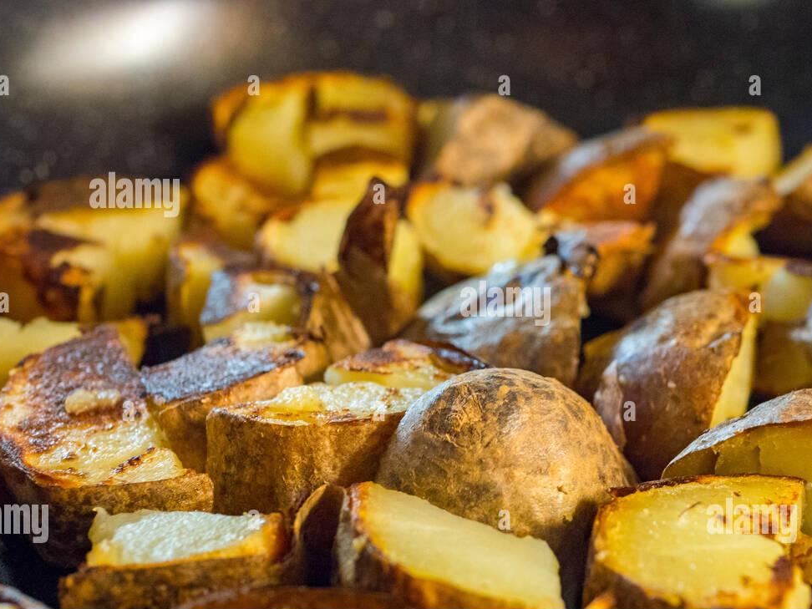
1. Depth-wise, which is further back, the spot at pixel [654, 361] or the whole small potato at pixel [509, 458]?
The spot at pixel [654, 361].
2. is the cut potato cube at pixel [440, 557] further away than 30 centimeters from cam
No.
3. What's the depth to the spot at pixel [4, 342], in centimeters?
Around 19.9 centimeters.
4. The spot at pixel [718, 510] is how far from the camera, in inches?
Around 5.8 inches.
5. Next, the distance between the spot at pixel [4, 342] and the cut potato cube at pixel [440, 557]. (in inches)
Around 4.1 inches.
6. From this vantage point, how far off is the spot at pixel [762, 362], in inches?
Around 8.5 inches.
